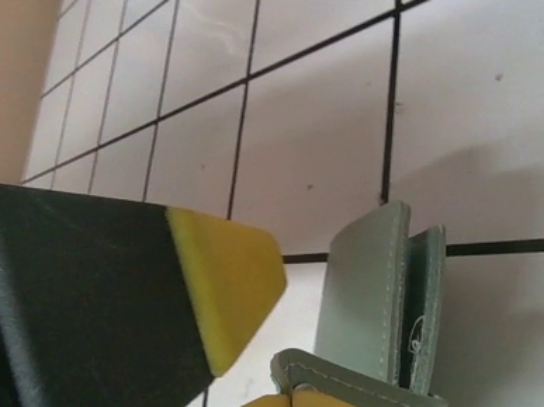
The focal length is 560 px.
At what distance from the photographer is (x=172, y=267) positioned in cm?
10.8

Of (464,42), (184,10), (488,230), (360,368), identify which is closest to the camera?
(360,368)

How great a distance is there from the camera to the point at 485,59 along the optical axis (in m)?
0.187

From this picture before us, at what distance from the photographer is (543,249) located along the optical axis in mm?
157

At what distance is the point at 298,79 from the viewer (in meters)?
0.265

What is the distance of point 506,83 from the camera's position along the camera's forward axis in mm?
178

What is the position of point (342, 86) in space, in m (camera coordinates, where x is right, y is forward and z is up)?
(0.030, 0.240, 0.050)

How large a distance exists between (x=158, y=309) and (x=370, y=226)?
6.9 centimetres

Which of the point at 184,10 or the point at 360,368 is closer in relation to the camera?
the point at 360,368

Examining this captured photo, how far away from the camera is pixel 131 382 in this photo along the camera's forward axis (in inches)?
3.98

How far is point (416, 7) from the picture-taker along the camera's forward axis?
0.217 metres

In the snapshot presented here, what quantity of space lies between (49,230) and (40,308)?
0.045 ft

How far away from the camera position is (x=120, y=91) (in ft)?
1.461

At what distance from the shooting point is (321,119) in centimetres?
24.6

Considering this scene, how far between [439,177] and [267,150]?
0.332 feet

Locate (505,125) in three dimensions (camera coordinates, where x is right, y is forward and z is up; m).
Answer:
(0.074, 0.175, 0.025)

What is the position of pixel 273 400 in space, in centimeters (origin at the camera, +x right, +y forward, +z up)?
(0.0, 8.5, -3.1)

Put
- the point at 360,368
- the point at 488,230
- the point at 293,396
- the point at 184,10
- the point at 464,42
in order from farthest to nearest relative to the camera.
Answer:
1. the point at 184,10
2. the point at 464,42
3. the point at 488,230
4. the point at 360,368
5. the point at 293,396

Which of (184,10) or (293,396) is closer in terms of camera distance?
(293,396)

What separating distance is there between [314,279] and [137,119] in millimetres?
231

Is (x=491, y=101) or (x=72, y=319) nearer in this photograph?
(x=72, y=319)

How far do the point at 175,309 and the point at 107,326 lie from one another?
0.042 feet
